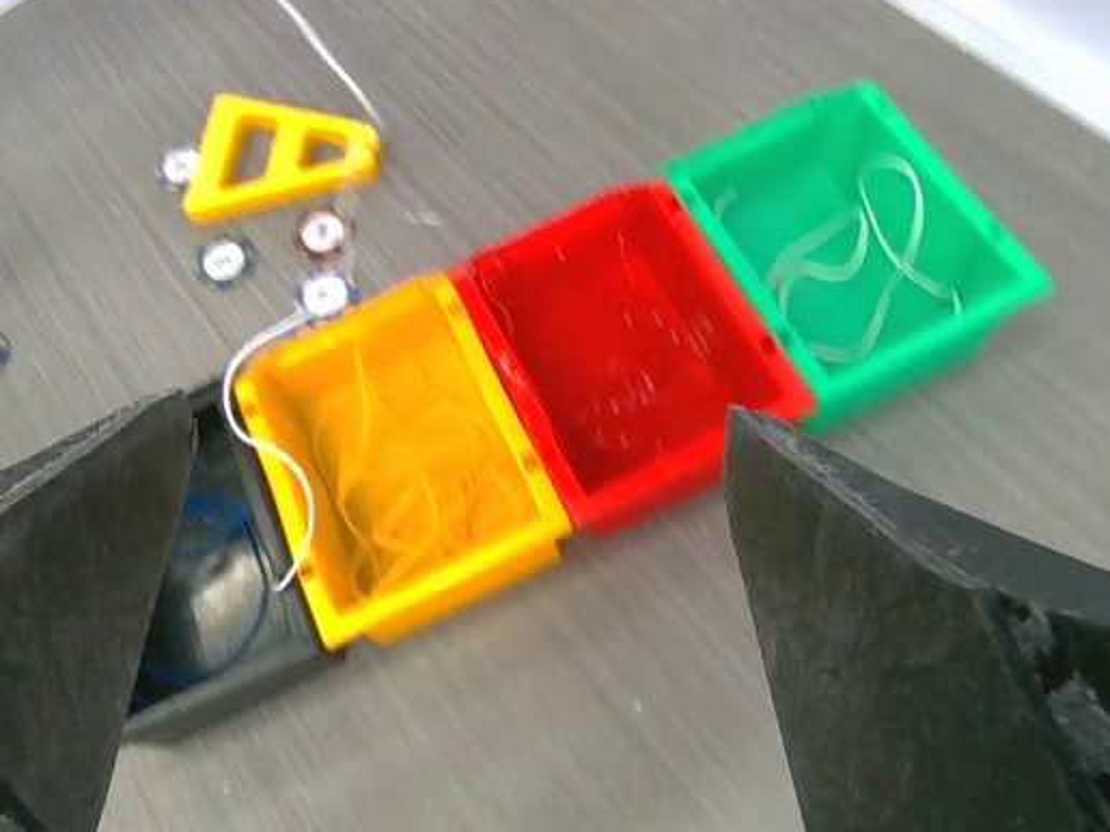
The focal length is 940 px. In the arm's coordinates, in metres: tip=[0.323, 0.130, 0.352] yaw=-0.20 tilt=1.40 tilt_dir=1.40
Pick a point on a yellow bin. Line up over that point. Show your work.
Yellow bin: pixel (373, 395)
Where the gripper would land: (580, 705)
Gap right in the image ≈ -0.109 m
Gap up in the image ≈ 0.166 m
Image right, in the arm's axes = (cos(yaw), sin(yaw)) = (cos(-0.20), sin(-0.20)) = (0.980, -0.199)
Image up, in the arm's axes = (-sin(yaw), cos(yaw)) = (0.199, 0.980)
Move = gap right · image right + gap up · image up = -0.109 · (0.980, -0.199) + 0.166 · (0.199, 0.980) = (-0.074, 0.184) m
New position = tip + move = (0.323, 0.130) + (-0.074, 0.184) = (0.249, 0.314) m
Distance to move = √((-0.074)² + 0.184²) = 0.198 m
Lined up before the move (within 0.02 m)? 0.198 ≥ 0.02, so no
